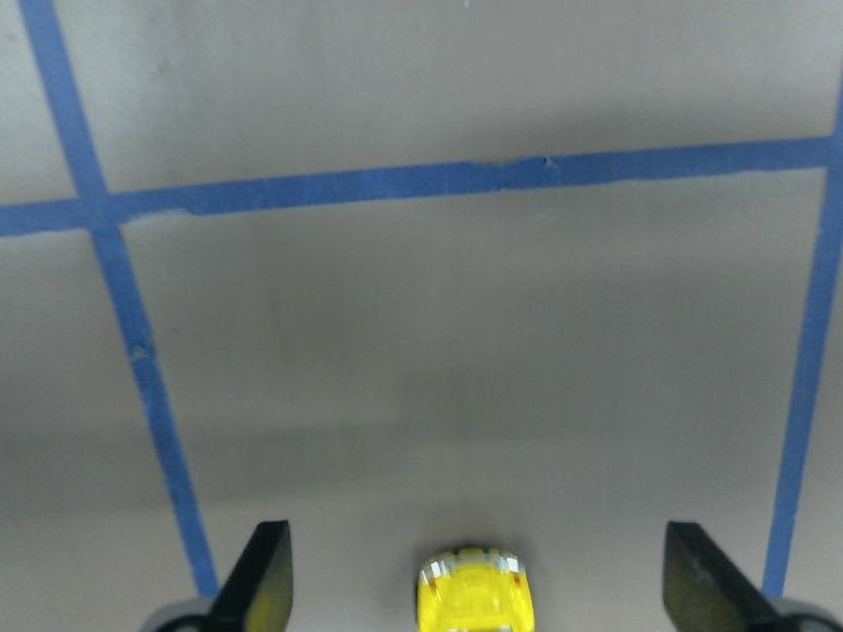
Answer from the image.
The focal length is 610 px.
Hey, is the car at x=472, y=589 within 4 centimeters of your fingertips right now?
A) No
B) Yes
A) No
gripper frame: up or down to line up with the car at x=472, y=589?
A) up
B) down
B) down
